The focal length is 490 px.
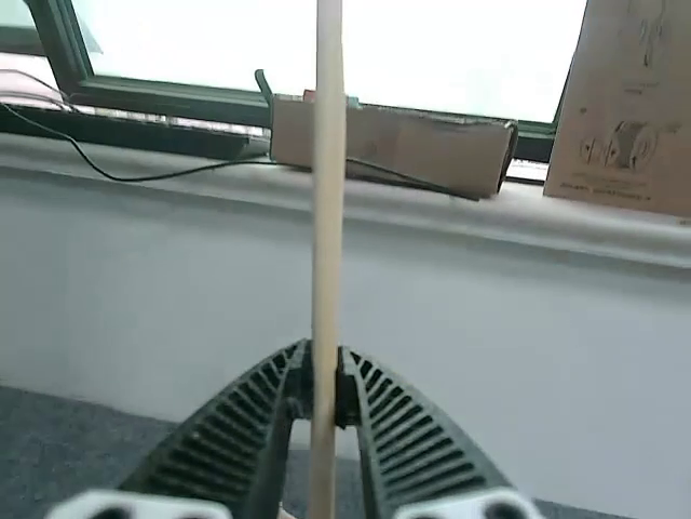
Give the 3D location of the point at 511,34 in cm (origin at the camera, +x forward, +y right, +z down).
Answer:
(64.9, 20.3, -30.0)

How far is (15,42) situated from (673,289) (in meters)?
1.166

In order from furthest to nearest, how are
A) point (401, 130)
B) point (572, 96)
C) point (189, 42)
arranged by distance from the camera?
point (189, 42), point (572, 96), point (401, 130)

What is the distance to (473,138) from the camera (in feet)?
1.098

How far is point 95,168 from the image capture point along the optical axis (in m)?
0.403

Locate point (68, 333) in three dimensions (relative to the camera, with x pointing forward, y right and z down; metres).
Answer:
(0.497, -0.295, 0.074)

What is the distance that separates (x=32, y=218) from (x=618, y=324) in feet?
1.737

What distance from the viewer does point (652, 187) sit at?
1.260 ft

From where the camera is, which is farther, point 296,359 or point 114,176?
point 114,176

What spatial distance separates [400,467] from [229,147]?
349 mm

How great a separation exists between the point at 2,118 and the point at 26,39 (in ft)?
2.313

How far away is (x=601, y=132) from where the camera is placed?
0.386 meters

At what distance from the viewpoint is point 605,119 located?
382 millimetres

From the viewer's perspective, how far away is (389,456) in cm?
8.8

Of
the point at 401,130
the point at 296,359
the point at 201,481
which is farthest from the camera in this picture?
the point at 401,130

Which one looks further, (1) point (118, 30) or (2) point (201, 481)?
(1) point (118, 30)

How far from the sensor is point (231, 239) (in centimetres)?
43.4

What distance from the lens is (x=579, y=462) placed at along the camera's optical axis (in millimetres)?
422

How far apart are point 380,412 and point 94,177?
396mm

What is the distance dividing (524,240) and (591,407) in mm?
163

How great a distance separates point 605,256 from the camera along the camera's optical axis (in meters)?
0.368

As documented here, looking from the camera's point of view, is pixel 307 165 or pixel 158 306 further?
pixel 158 306

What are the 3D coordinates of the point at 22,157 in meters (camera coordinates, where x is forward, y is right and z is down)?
(0.418, -0.288, -0.089)
